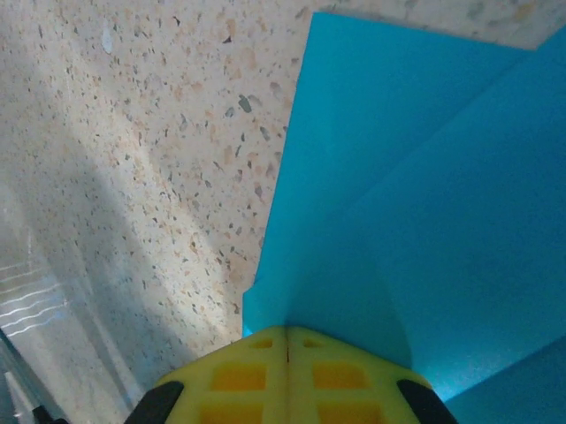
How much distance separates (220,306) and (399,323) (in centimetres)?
6.3

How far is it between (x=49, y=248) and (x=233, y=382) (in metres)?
0.215

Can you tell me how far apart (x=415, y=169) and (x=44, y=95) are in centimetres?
18.9

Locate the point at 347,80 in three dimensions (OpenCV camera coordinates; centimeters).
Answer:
(1.2, -2.5, 6.5)

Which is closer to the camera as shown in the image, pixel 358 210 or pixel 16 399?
pixel 358 210

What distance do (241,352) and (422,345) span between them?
37 millimetres

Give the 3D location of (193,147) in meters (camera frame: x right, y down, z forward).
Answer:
(-0.027, -0.020, 0.103)

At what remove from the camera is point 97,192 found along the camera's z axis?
15.6 cm

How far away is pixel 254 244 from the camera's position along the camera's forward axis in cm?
9.5

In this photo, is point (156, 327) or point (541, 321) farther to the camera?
point (156, 327)

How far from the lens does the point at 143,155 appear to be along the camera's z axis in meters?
0.122

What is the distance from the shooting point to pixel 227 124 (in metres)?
0.091

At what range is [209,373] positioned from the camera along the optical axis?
2.65 inches

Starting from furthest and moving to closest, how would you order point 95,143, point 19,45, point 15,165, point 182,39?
point 15,165 > point 19,45 > point 95,143 > point 182,39

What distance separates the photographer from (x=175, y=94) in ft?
0.336

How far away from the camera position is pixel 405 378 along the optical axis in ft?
0.210

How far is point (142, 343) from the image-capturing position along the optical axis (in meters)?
0.162
